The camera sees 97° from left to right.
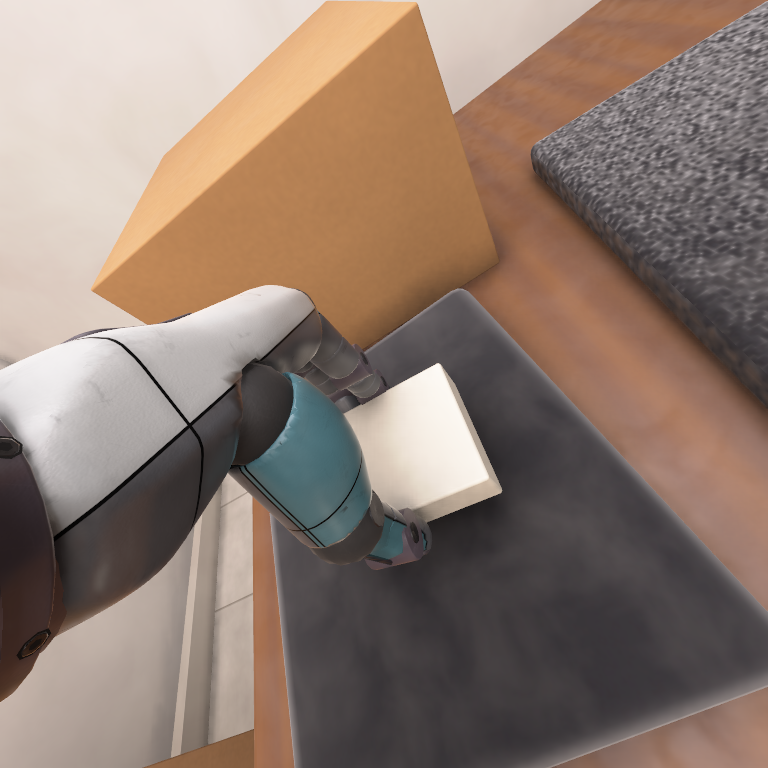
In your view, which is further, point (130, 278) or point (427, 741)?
point (130, 278)

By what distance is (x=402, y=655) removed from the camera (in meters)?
0.194

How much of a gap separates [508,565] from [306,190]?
0.299 m

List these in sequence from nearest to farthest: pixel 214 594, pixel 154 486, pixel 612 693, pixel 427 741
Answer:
pixel 154 486
pixel 612 693
pixel 427 741
pixel 214 594

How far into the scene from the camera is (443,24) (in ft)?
2.773

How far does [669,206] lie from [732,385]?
146 millimetres

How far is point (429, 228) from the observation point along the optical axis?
321mm

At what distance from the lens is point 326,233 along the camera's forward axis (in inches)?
11.81

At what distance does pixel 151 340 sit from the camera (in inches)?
2.99

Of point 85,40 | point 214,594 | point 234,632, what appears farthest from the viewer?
point 214,594

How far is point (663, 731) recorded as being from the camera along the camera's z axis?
167 millimetres

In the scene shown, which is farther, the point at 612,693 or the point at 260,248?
the point at 260,248

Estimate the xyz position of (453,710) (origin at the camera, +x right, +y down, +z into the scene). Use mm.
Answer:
(35, 165, 171)

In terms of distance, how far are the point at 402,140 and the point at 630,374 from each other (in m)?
0.248

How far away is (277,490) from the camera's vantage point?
0.321 ft

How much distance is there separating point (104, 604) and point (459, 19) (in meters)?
1.253

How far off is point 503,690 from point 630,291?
295 millimetres

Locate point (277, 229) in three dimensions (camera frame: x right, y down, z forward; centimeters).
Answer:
(-9.0, -13.1, 28.7)

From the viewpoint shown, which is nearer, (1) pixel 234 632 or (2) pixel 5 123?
(2) pixel 5 123

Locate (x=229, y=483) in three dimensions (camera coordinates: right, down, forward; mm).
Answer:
(-706, 455, 1553)

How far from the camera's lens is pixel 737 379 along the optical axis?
0.721ft

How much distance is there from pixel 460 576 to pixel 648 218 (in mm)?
302

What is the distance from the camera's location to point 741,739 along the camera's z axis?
0.155 m
